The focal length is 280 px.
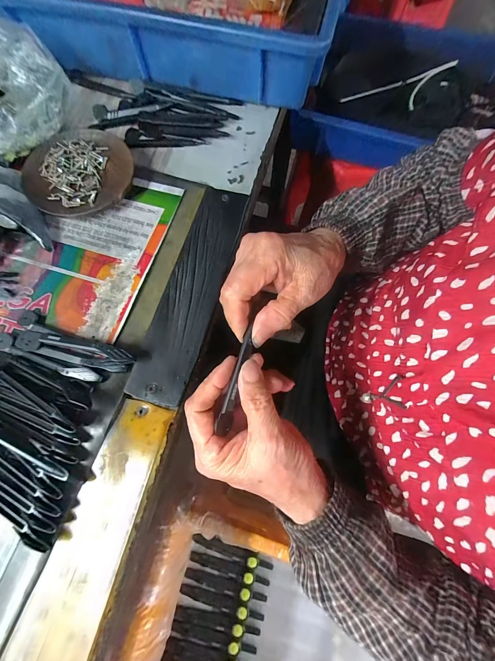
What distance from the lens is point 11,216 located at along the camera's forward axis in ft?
0.908

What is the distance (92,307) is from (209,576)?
1.434 ft

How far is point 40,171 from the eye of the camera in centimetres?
31.2

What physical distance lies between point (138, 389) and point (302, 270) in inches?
6.46

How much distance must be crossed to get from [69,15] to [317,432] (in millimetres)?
594

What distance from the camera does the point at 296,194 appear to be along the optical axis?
967mm

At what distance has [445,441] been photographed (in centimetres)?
20.3

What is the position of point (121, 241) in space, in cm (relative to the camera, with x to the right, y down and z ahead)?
(-13.1, -9.3, 29.4)

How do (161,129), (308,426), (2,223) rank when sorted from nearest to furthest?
(2,223) → (161,129) → (308,426)

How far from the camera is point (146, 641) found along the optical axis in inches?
11.86

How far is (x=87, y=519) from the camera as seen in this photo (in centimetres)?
21.6

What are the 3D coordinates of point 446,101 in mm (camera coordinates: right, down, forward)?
(357, -410, 506)

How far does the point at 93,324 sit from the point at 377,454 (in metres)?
0.302

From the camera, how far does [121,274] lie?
0.919 feet

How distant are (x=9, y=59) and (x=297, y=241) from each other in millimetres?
402

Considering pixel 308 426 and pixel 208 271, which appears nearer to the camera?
pixel 208 271

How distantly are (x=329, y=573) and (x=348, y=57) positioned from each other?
0.709 m

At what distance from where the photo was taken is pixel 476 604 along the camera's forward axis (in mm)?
214

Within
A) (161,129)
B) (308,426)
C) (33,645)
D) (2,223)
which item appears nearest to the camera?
(33,645)

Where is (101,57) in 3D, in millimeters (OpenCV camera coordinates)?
(-185, -345, 357)

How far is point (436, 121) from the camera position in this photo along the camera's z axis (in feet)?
1.706

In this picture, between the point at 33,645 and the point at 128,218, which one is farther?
the point at 128,218

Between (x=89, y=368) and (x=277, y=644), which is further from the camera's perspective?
(x=277, y=644)
